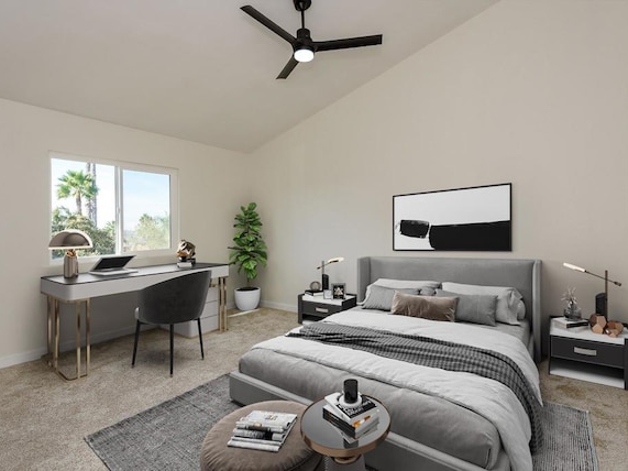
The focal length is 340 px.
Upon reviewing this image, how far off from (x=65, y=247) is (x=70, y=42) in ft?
5.75

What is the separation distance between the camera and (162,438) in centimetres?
211

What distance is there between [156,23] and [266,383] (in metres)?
3.02

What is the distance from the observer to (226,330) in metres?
4.33

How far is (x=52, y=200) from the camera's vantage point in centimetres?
362

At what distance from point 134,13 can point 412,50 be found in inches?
117

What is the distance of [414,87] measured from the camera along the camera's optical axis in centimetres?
413

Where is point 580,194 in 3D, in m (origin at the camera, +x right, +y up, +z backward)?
(2.50, 0.39, -3.19)

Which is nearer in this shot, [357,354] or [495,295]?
[357,354]

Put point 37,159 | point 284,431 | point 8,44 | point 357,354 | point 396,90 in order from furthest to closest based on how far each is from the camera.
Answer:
point 396,90 → point 37,159 → point 8,44 → point 357,354 → point 284,431

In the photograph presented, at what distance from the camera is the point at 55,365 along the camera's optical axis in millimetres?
3119

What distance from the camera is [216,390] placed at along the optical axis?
2747mm

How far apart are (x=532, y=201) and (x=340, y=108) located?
268 cm

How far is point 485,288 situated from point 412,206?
128 cm

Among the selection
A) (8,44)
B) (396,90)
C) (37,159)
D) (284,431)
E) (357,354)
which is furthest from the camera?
(396,90)

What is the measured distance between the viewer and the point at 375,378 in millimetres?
1951

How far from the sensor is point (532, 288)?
3262mm

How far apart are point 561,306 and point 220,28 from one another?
417 cm

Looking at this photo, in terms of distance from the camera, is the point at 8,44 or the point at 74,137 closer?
the point at 8,44

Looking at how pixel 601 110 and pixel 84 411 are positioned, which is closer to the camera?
pixel 84 411

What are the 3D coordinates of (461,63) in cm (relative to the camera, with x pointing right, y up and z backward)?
(165, 192, -380)

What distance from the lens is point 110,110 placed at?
3.79 metres

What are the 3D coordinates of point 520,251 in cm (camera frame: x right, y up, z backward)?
(212, -16, -349)
